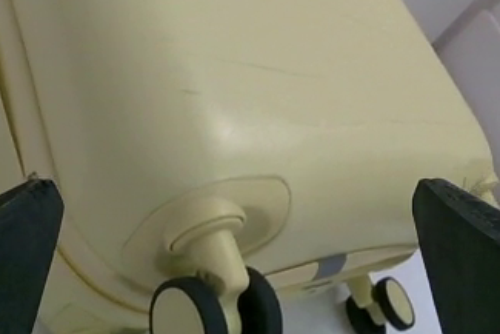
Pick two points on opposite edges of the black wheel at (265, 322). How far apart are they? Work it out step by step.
Physical size ≈ 2.2 cm
Opposite edges: (241, 318), (282, 325)
Apparent size = √((282 - 241)² + (325 - 318)²) = 42 px
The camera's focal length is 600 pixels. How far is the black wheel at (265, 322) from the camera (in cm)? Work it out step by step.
Depth = focal length · physical size / apparent size = 600 · 2.2 / 42 = 31.4 cm
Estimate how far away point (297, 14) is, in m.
0.43
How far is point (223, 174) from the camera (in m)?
0.31
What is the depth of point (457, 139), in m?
0.47
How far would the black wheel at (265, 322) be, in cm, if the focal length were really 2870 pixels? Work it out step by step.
Depth = focal length · physical size / apparent size = 2870 · 2.2 / 42 = 150.3 cm
